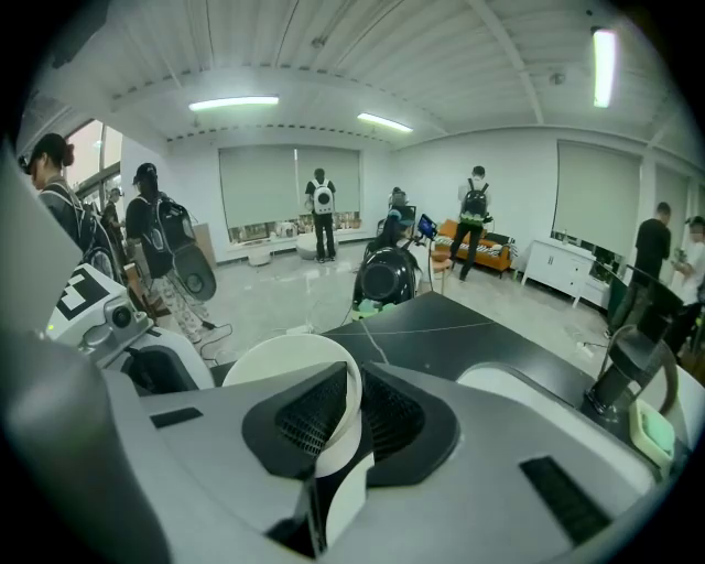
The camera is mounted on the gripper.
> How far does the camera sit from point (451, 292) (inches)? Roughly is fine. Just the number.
75
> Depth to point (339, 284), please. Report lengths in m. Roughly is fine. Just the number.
2.27
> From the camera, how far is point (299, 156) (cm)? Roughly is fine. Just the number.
329
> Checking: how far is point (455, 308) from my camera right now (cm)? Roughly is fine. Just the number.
33
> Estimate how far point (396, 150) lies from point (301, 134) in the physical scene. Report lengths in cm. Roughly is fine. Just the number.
252
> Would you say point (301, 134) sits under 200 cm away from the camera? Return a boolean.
false
